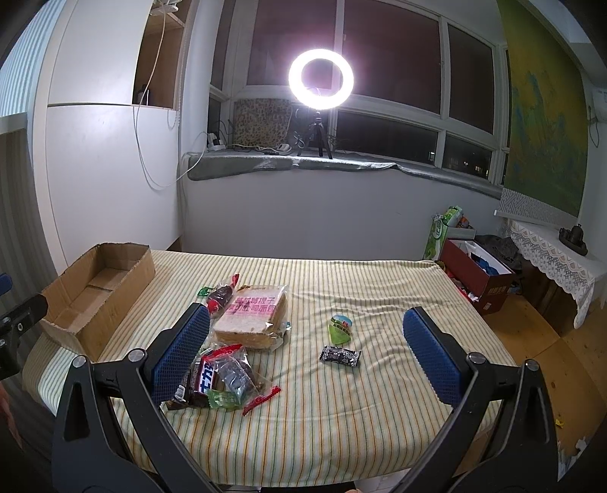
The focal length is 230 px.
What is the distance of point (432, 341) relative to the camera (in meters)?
0.075

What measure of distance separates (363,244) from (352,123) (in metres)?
0.964

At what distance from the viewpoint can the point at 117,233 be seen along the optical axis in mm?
478

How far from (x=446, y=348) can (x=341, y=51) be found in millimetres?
1777

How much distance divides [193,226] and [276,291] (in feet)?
2.401

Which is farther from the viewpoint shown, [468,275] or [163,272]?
[468,275]

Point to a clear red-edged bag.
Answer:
(237, 373)

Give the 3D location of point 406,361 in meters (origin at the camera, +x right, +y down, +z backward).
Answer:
(0.140, 0.168, -0.268)

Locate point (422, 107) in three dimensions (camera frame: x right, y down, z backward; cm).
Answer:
(89.8, -100.3, -140.7)

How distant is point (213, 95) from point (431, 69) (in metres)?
1.604

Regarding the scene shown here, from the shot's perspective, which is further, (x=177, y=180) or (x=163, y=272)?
(x=177, y=180)

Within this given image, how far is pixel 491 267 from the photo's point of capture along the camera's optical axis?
0.703 meters

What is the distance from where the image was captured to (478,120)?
1.396m

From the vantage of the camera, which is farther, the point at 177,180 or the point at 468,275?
the point at 177,180

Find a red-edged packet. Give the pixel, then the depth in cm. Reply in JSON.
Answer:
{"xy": [221, 295], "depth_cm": 33.0}

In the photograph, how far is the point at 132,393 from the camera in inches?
1.66

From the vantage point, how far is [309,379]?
0.246m

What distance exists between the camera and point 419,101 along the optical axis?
138.8 cm

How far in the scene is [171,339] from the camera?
7.3 cm
